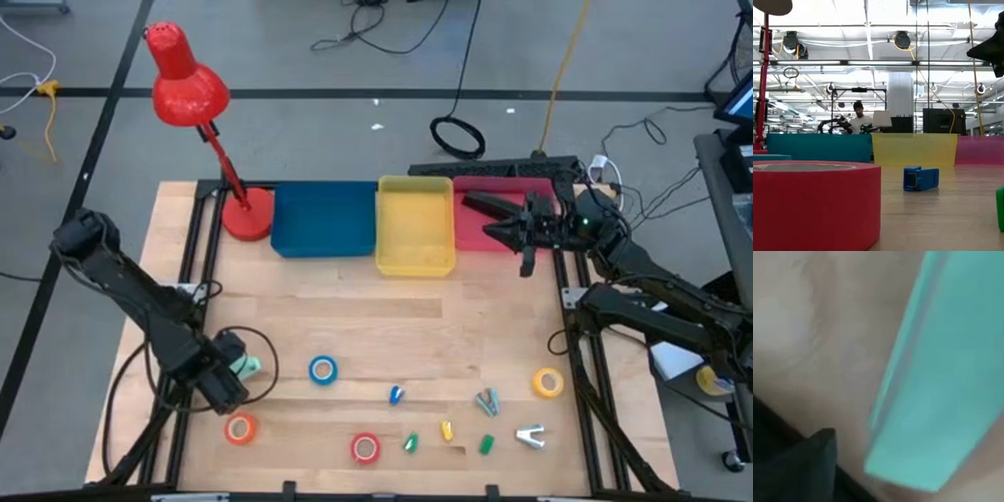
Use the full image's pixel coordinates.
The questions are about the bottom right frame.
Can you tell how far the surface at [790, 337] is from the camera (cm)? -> Roughly 14.4 cm
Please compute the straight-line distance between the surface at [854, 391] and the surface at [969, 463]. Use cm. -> Roughly 5.9 cm
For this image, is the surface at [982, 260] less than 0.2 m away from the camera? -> Yes
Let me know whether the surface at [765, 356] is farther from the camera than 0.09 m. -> Yes
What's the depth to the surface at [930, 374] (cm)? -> Roughly 8.7 cm
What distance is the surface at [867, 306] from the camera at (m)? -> Roughly 0.131 m
